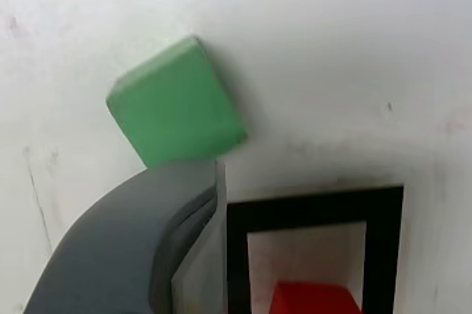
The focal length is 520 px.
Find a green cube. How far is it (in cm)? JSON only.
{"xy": [172, 106], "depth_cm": 19.0}
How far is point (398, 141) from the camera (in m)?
0.244
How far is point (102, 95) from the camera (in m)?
0.225
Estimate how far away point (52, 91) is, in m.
0.223
